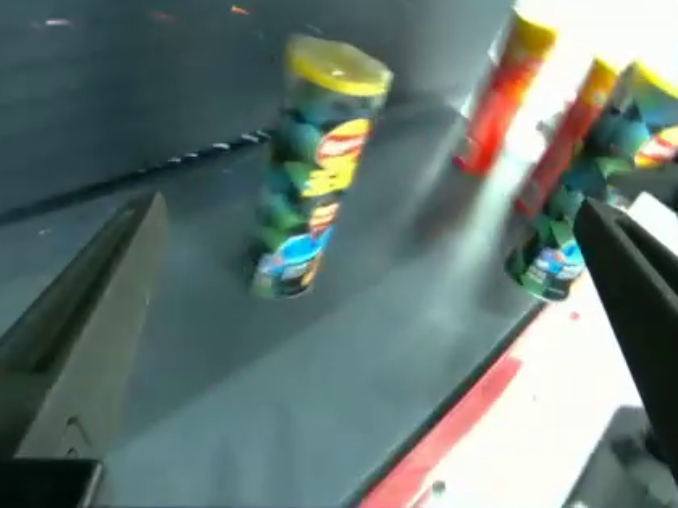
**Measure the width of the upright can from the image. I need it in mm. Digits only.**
65

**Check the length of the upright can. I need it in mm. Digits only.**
206

